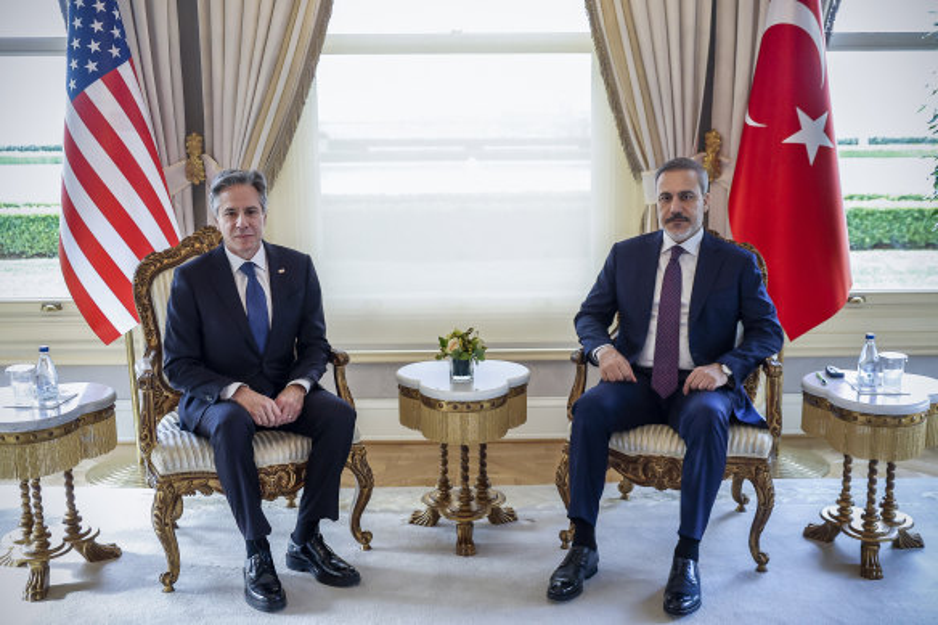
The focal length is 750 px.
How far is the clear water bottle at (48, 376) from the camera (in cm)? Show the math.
Edge pixels: (45, 345), (48, 407)
True span ≈ 22.5 cm
Span in pixels = √((48 − 45)² + (407 − 345)²) = 62 px
Distance from the camera = focal length × true span ÷ span in pixels = 750 × 22.5 ÷ 62 = 272.2 cm
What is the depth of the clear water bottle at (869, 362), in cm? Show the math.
Edge pixels: (868, 333), (868, 392)
True span ≈ 22.1 cm
Span in pixels = 392 − 333 = 59 px
Distance from the camera = focal length × true span ÷ span in pixels = 750 × 22.1 ÷ 59 = 280.9 cm
